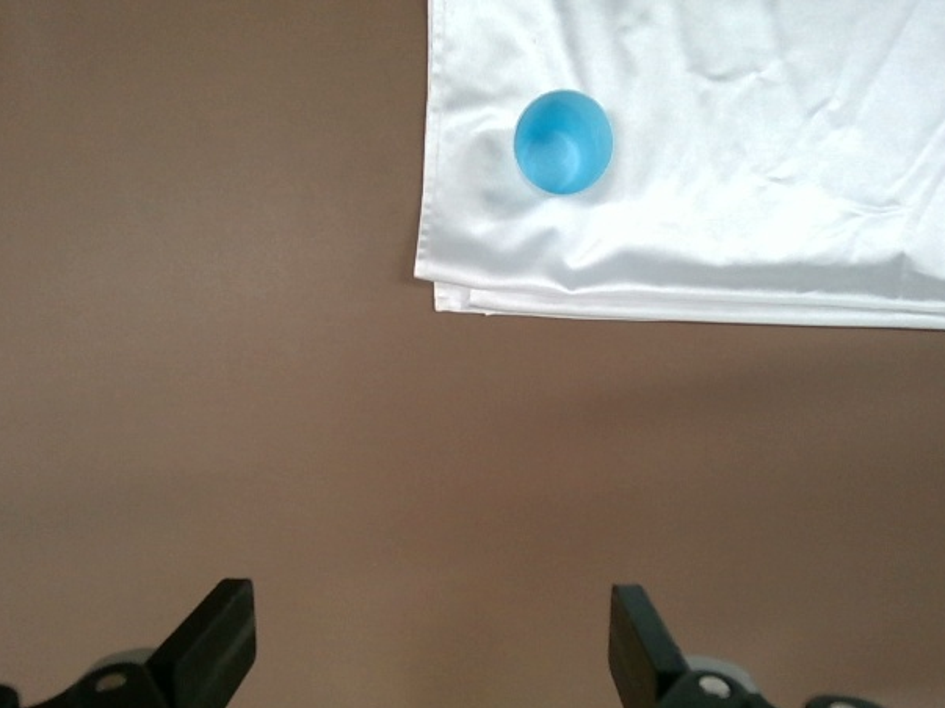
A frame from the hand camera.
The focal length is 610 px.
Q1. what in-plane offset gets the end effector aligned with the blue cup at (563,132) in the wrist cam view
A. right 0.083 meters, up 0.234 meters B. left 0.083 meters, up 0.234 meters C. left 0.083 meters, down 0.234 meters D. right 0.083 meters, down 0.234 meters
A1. A. right 0.083 meters, up 0.234 meters

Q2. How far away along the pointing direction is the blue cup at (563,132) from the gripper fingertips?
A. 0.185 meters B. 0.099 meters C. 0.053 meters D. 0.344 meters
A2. D. 0.344 meters

